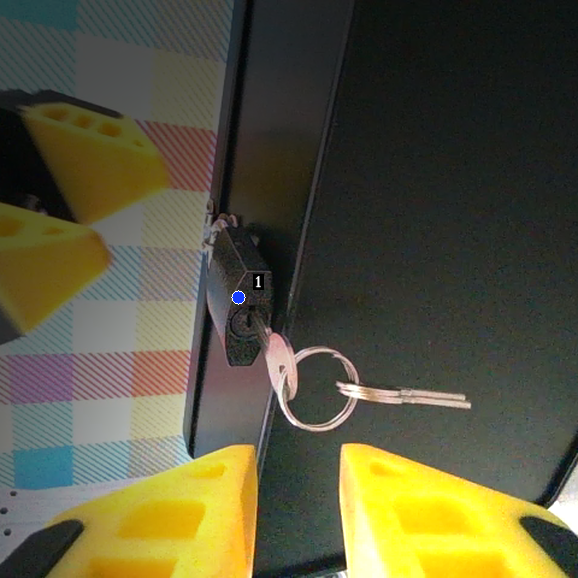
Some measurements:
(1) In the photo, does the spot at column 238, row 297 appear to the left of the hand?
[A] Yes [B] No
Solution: [A]
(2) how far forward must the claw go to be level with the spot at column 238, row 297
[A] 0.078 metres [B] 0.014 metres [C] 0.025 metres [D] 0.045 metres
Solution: [D]
